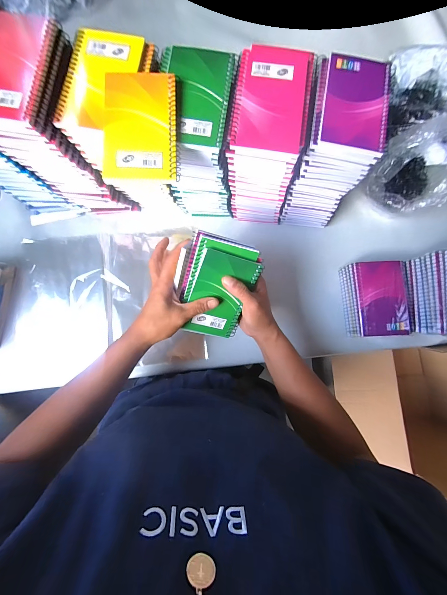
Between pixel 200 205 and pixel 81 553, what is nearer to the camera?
pixel 81 553

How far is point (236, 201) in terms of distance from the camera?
44.0 centimetres

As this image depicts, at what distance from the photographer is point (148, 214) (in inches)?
19.68

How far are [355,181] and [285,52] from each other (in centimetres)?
18.7

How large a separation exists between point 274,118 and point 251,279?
193 mm

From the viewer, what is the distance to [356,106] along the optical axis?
305 millimetres

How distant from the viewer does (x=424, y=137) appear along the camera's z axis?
0.40m

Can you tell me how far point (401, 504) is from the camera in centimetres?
22.6

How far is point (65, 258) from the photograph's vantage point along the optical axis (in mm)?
474

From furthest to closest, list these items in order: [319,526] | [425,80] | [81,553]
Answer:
[425,80] → [319,526] → [81,553]

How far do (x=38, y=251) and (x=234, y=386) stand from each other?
17.55 inches

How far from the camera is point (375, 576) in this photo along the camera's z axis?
0.15m

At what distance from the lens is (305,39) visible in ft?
1.80

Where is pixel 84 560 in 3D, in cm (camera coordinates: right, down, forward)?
(-8.3, 15.8, 14.8)

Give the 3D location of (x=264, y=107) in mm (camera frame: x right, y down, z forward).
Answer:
(48, -225, 293)

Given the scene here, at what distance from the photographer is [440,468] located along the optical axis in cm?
78.8

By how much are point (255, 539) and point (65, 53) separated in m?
0.51

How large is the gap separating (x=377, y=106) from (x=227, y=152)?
192 millimetres

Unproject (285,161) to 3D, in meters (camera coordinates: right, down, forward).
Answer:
(0.080, -0.178, 0.322)

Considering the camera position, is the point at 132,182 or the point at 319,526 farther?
the point at 132,182

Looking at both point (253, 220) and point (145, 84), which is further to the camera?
point (253, 220)

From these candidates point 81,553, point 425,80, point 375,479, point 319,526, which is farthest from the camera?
point 425,80

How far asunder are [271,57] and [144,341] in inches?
15.44
